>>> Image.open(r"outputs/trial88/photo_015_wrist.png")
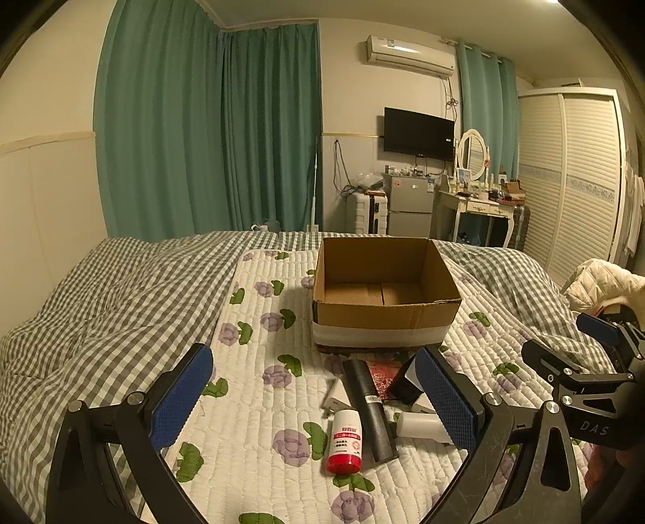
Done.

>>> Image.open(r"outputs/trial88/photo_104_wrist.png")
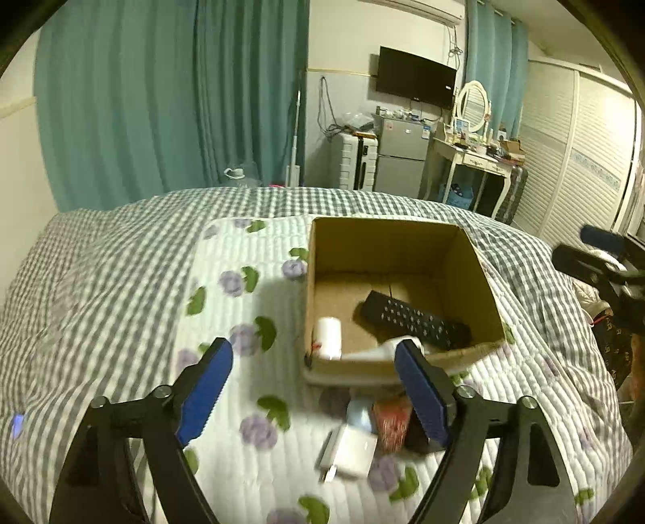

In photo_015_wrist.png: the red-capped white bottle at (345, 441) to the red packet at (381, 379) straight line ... 0.12 meters
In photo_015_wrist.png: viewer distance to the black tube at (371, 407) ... 0.26 meters
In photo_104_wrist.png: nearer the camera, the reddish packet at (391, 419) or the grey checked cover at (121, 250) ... The reddish packet
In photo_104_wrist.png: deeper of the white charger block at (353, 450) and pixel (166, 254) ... Pixel (166, 254)
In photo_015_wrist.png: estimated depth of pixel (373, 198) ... 1.77 meters
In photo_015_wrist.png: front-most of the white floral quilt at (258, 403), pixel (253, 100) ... The white floral quilt at (258, 403)
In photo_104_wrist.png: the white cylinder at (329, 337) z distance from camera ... 0.28 meters
